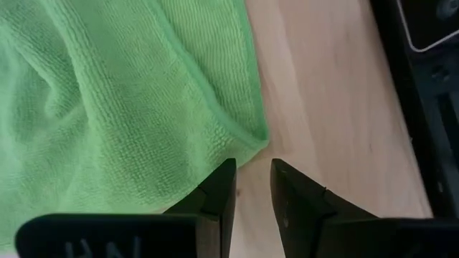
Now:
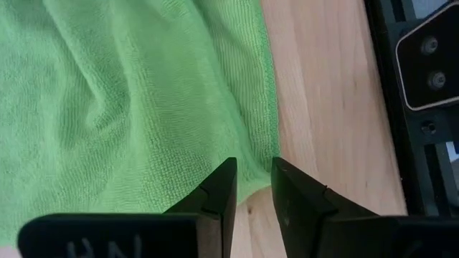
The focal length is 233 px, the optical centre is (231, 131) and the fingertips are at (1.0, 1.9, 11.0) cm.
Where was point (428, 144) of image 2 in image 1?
[441, 94]
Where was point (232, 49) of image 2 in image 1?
[200, 6]
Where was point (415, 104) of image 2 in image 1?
[422, 47]
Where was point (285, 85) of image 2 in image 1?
[266, 43]
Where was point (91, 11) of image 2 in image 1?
out of view
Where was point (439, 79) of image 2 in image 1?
[451, 5]
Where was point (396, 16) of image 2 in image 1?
out of view
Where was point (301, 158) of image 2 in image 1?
[291, 124]
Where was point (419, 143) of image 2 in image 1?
[429, 94]
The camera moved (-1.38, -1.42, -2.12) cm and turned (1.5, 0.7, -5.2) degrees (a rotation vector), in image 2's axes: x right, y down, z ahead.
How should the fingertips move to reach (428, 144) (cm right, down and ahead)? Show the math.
In image 1: (441, 94)
Lens distortion: small
With the camera's turn undone = (441, 94) rotated by (-1.5, -0.7, 5.2) degrees = (438, 119)
Shift in y = 119 − 144 = -25 px
Pixels from centre = 119 − 131 = -12 px
Depth = (focal length × move down − pixels from centre × move ahead) ÷ shift = (233 × (-1.42) − (-12) × (-2.12)) ÷ (-25) = (-330.86 − 25.44) ÷ (-25) = -356.3 ÷ (-25) = 14.3 cm
Right of the camera ≈ 12.3 cm
Down from the camera ≈ 0.8 cm
From the fingertips = (right, down, depth) − fingertips = (12.3, 0.8, 14.3) − (1.0, 1.9, 11.0) = (11.3, -1.1, 3.3) cm
Is that point where the fingertips would close? no
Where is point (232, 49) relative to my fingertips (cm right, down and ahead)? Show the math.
In image 1: (200, 6)
Lens distortion: small
With the camera's turn undone = (200, 6) rotated by (-1.5, -0.7, 5.2) degrees = (209, 11)
Shift in y = 11 − 49 = -38 px
Pixels from centre = 11 − 131 = -120 px
Depth = (focal length × move down − pixels from centre × move ahead) ÷ shift = (233 × (-1.42) − (-120) × (-2.12)) ÷ (-38) = (-330.86 − 254.4) ÷ (-38) = -585.26 ÷ (-38) = 15.4 cm
Right of the camera = (x − centre x) × depth ÷ focal length = (232 − 231) × 15.4 ÷ 233 = 0.1 cm
Down from the camera = (y − centre y) × depth ÷ focal length = (49 − 131) × 15.4 ÷ 233 = -5.4 cm
From the fingertips = (right, down, depth) − fingertips = (0.1, -5.4, 15.4) − (1.0, 1.9, 11.0) = (-0.9, -7.3, 4.4) cm
Is that point where the fingertips would close? no
